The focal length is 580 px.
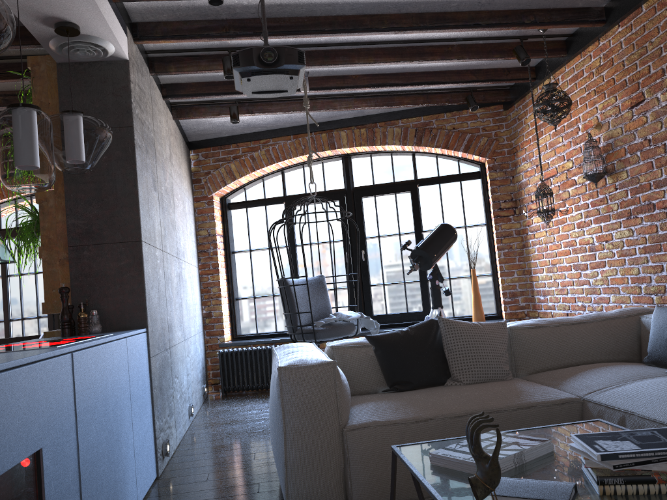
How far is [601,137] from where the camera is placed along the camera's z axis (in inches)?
166

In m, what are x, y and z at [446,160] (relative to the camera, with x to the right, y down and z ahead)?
(8.47, -6.99, 43.28)

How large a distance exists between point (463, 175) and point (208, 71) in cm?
298

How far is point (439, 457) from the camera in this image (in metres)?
1.70

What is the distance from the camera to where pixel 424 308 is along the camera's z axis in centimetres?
604

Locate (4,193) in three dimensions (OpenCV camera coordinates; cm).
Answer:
(-381, -70, 669)

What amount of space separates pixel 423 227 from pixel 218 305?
38.2 m

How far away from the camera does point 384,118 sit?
19.4 ft

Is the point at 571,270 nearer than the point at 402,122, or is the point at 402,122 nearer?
the point at 571,270

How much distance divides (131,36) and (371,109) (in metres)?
2.44

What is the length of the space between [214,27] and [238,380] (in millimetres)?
3524

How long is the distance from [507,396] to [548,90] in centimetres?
246

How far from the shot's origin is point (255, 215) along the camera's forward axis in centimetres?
4407

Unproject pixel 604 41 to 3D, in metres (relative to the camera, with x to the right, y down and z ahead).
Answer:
(1.92, -1.51, 4.09)

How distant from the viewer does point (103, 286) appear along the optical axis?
10.7ft

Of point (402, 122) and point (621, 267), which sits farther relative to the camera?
point (402, 122)

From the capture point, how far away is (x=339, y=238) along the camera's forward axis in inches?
1737

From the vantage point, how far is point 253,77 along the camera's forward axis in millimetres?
3213

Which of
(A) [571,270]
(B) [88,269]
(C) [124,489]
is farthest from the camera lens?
(A) [571,270]

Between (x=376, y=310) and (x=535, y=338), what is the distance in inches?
1595

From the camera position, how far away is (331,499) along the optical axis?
2.45 meters

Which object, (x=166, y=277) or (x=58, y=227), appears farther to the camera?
(x=166, y=277)

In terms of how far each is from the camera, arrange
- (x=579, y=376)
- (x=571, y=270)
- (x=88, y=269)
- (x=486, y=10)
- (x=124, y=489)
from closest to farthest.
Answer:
(x=124, y=489) < (x=579, y=376) < (x=88, y=269) < (x=486, y=10) < (x=571, y=270)
